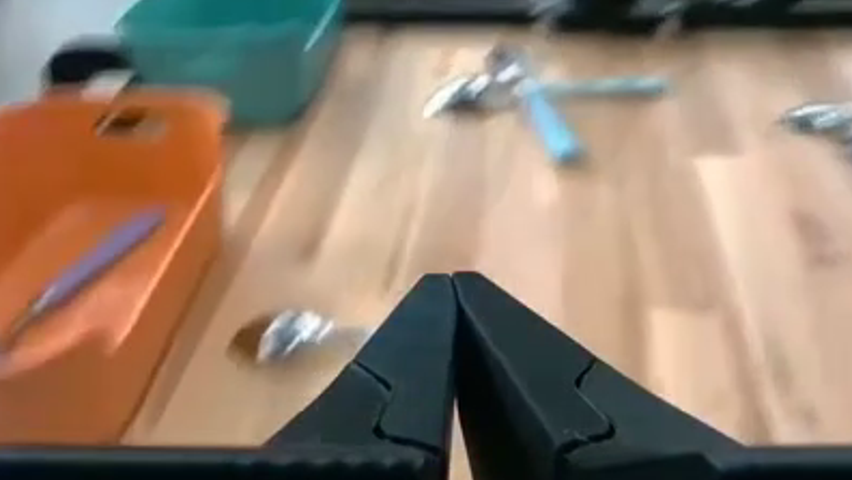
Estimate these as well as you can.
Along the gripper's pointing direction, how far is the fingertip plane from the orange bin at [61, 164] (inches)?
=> Counting only the direction the gripper points, the orange bin at [61, 164] is ahead of the jaw tips by 12.2 in.
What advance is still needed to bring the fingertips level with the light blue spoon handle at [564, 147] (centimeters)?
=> The approach-axis offset between the TCP and the light blue spoon handle at [564, 147] is 35.0 cm.
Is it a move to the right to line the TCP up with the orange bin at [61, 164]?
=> No
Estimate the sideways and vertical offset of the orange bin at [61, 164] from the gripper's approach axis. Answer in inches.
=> To line the gripper up with the orange bin at [61, 164] in its own frame, it should move 8.5 in left and 3.1 in down.
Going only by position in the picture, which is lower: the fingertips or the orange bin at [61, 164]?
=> In the picture, the fingertips appear lower than the orange bin at [61, 164].
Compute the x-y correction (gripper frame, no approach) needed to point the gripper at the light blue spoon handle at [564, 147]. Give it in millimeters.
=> In the gripper's own frame, pointing the fingers straight at the light blue spoon handle at [564, 147] calls for a shift of 102 mm right and 80 mm down.
